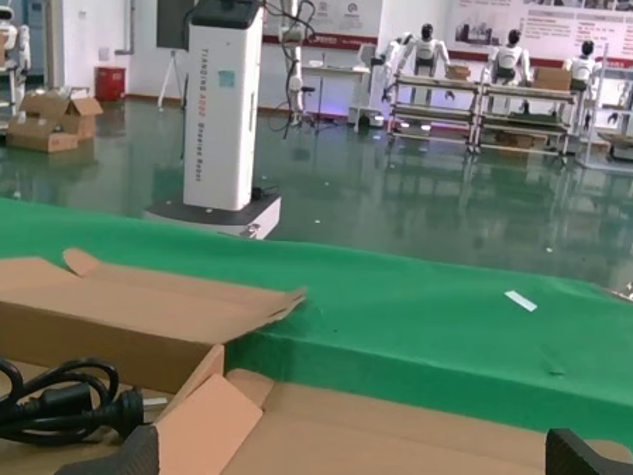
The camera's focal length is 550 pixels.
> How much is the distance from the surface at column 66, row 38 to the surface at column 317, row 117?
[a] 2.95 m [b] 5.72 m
a
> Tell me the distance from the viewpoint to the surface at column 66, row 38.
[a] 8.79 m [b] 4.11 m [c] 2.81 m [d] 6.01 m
d
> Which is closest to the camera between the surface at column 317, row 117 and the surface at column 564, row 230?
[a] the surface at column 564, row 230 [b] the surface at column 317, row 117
a
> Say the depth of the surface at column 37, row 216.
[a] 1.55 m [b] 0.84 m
b
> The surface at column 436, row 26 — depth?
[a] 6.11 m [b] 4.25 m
a
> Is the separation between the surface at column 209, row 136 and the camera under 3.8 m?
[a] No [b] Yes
b
